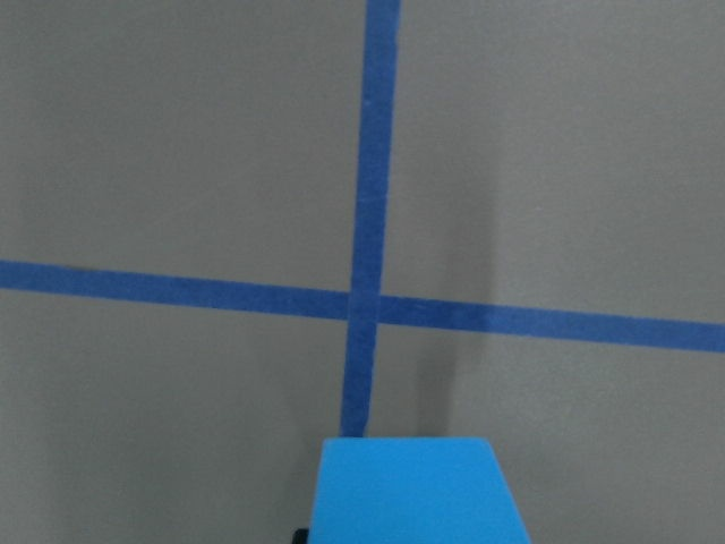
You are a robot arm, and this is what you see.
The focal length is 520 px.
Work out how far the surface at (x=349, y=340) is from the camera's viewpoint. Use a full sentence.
The surface at (x=349, y=340) sits 17.8 cm from the camera.
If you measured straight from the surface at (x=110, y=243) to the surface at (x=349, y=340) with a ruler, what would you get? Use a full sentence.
From the surface at (x=110, y=243) to the surface at (x=349, y=340) it is 8.6 cm.
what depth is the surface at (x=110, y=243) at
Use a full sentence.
Measured from the camera, the surface at (x=110, y=243) is 17.3 cm away.
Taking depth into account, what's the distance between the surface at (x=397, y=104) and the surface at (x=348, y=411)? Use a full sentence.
distance from the surface at (x=397, y=104) to the surface at (x=348, y=411) is roughly 10.5 cm
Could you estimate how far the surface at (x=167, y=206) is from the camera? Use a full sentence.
In this image, the depth of the surface at (x=167, y=206) is roughly 16.9 cm.
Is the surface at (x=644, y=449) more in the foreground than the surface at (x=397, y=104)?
No.
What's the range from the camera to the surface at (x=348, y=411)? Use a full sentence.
Along the camera's viewing axis, the surface at (x=348, y=411) is 18.4 cm out.
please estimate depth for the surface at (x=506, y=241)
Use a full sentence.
In camera coordinates, the surface at (x=506, y=241) has a depth of 16.9 cm.
